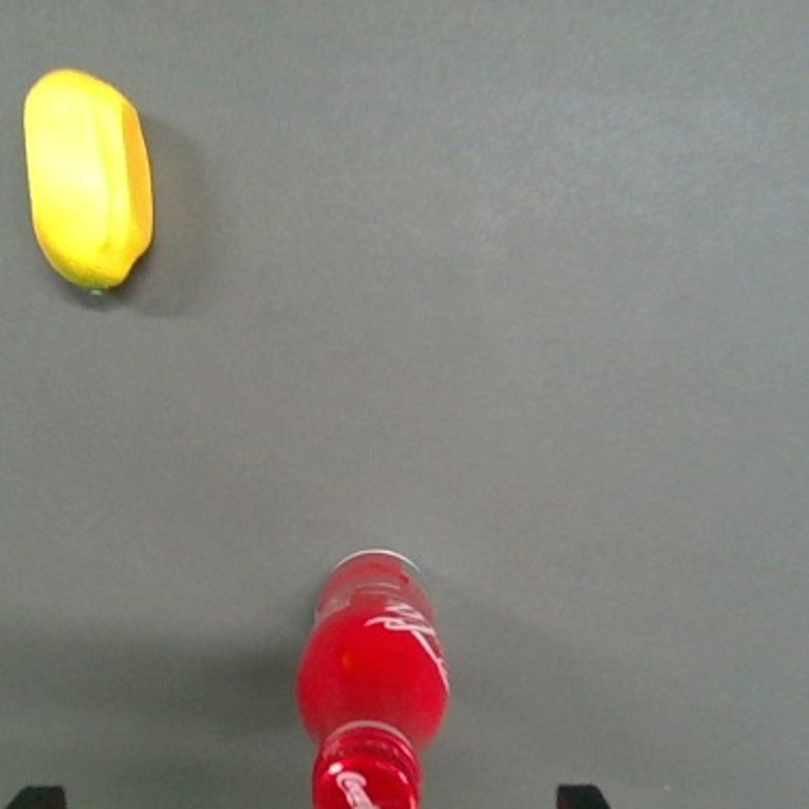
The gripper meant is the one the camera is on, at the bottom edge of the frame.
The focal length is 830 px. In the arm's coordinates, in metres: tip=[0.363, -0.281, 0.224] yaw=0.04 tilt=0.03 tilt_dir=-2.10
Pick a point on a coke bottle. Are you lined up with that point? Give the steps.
Coke bottle: pixel (371, 678)
Where the gripper would land: (334, 613)
Offset right in the image: about 0.013 m
Offset up in the image: about -0.011 m
Image right, in the arm's axes = (cos(yaw), sin(yaw)) = (cos(0.04), sin(0.04)) = (0.999, 0.040)
Image up, in the arm's axes = (-sin(yaw), cos(yaw)) = (-0.040, 0.999)
Move = offset right * image right + offset up * image up = 0.013 * (0.999, 0.040) + (-0.011) * (-0.040, 0.999) = (0.013, -0.010) m
New position = tip + move = (0.363, -0.281) + (0.013, -0.010) = (0.376, -0.291) m
Length of the move = sqrt(0.013^2 + (-0.010)^2) = 0.016 m
Lined up (within 0.02 m)? 0.016 < 0.02, so yes
